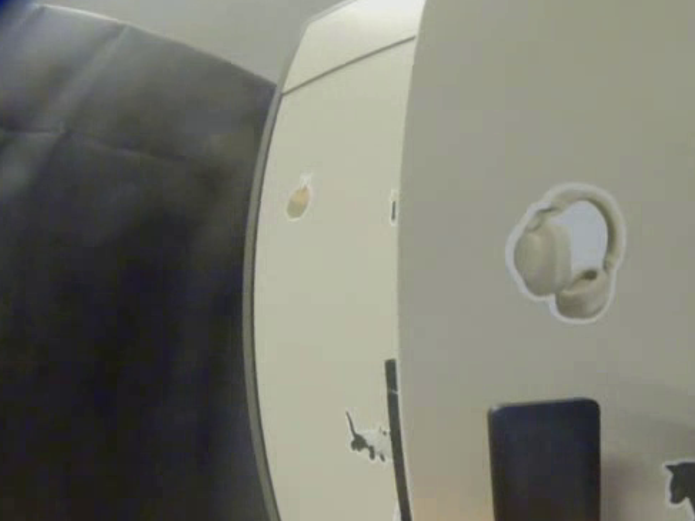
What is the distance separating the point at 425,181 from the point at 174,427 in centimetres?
37.2

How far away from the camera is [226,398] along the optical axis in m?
0.363

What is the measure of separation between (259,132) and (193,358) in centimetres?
22.0

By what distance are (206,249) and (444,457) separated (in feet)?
1.087

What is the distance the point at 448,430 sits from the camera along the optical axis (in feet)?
0.380

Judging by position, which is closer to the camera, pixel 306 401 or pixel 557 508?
pixel 557 508

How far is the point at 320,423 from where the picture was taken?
17.8 cm

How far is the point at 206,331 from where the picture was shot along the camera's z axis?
38.2 cm

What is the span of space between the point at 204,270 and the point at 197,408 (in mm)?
131

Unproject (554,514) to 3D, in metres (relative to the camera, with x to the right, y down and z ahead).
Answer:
(0.046, 0.070, 0.086)

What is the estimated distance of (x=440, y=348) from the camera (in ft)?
0.403

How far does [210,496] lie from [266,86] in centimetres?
41.4

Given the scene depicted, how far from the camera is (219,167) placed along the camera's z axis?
40.9 cm

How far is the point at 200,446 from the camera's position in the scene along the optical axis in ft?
1.226

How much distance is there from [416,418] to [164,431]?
1.210 ft

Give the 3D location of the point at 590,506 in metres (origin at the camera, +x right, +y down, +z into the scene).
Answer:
(0.054, 0.067, 0.083)

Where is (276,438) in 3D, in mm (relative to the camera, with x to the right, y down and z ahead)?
(-37, 83, 188)

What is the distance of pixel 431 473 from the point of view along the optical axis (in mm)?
113

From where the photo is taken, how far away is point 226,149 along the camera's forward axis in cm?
40.9
